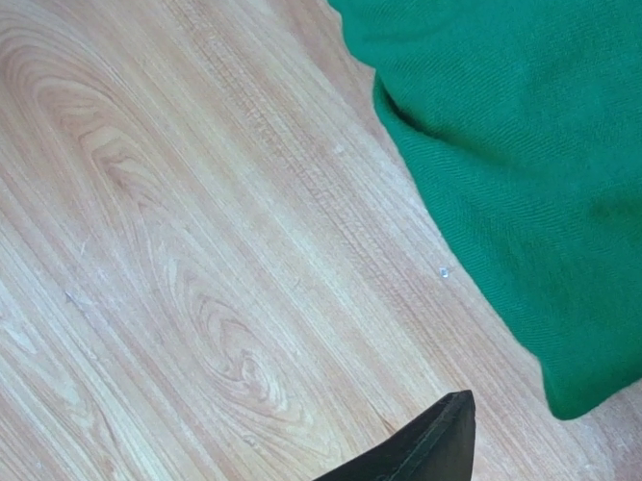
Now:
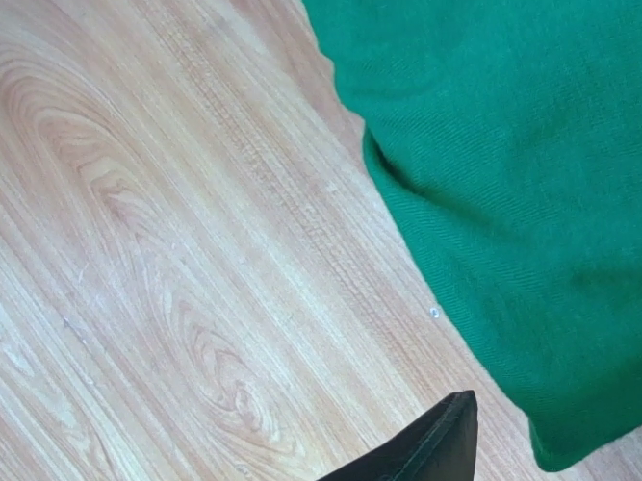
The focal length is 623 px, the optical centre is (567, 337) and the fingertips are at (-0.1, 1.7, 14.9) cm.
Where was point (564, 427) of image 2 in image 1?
[579, 372]
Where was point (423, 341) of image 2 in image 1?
[433, 303]
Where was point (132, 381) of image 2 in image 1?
[136, 354]
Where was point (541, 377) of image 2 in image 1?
[557, 320]
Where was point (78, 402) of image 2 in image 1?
[81, 378]
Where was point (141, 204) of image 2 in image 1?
[144, 172]
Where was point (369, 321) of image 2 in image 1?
[377, 284]
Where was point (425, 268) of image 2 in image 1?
[439, 215]
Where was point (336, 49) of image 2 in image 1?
out of view
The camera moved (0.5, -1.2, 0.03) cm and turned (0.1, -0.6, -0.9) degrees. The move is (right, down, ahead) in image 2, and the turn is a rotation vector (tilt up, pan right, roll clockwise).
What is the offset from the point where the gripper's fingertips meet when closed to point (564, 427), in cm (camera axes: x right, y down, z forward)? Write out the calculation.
Match in image 1: (579, 372)
Lens distortion: small
With the camera's turn undone = (579, 372) rotated by (-0.1, 0.6, 0.9) degrees = (585, 373)
Disparity in y = 373 − 427 = -54 px
Pixels from centre = 373 − 337 = 36 px
Depth = (focal length × move down − pixels from centre × move ahead) / disparity = (623 × (-1.2) − 36 × 0.03) / (-54) = (-747.6 − 1.08) / (-54) = -748.68 / (-54) = 13.9 cm
Right of the camera = (x − centre x) × depth / focal length = (564 − 567) × 13.9 / 623 = -0.1 cm
Down from the camera = (y − centre y) × depth / focal length = (427 − 337) × 13.9 / 623 = 2.0 cm
From the fingertips = (right, down, depth) − fingertips = (-0.1, 2.0, 13.9) − (-0.1, 1.7, 14.9) = (0.0, 0.3, -1.0) cm
Between the fingers? yes
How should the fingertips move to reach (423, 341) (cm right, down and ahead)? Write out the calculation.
Match in image 1: (433, 303)
Lens distortion: small
With the camera's turn undone = (433, 303) rotated by (-0.1, 0.6, 0.9) degrees = (440, 302)
Disparity in y = 302 − 341 = -39 px
Pixels from centre = 302 − 337 = -35 px
Depth = (focal length × move down − pixels from centre × move ahead) / disparity = (623 × (-1.2) − (-35) × 0.03) / (-39) = (-747.6 − (-1.05)) / (-39) = -746.55 / (-39) = 19.1 cm
Right of the camera = (x − centre x) × depth / focal length = (423 − 567) × 19.1 / 623 = -4.4 cm
Down from the camera = (y − centre y) × depth / focal length = (341 − 337) × 19.1 / 623 = 0.1 cm
From the fingertips = (right, down, depth) − fingertips = (-4.4, 0.1, 19.1) − (-0.1, 1.7, 14.9) = (-4.3, -1.6, 4.2) cm
Between the fingers? no
